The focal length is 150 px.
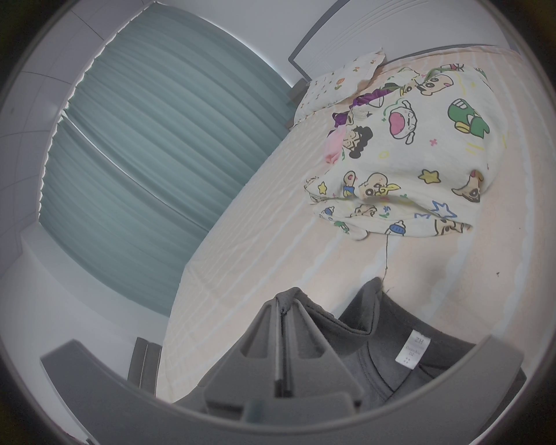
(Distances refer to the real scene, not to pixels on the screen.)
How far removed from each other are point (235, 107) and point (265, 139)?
422 mm

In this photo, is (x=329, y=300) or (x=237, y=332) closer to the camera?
(x=329, y=300)

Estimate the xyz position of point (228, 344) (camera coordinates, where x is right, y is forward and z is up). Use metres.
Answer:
(-0.102, 0.251, -0.254)

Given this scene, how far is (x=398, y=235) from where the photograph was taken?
0.501ft

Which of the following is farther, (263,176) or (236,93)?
(236,93)

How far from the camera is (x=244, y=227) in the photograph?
22.54 inches

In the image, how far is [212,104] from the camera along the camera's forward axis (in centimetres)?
108.5

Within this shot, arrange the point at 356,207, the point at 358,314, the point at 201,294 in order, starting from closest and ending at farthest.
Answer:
the point at 358,314, the point at 356,207, the point at 201,294

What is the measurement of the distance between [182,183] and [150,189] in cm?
33.4

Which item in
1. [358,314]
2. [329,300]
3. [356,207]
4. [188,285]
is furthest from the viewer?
[188,285]

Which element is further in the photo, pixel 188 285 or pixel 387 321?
pixel 188 285

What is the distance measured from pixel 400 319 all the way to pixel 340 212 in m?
0.16

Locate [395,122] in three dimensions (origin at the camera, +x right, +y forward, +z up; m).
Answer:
(0.135, 0.124, 0.114)

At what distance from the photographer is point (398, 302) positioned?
0.377 ft

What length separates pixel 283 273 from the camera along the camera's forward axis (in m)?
0.27

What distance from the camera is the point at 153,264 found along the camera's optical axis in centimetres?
146.1

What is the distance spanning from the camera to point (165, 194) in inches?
48.75

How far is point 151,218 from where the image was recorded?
128.0 cm

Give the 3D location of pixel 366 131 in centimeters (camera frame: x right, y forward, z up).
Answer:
(11.3, 15.6, 11.6)

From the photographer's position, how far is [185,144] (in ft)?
3.78

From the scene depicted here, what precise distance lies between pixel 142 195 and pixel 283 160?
1454 millimetres

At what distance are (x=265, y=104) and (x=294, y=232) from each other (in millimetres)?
1521

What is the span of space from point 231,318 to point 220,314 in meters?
0.07
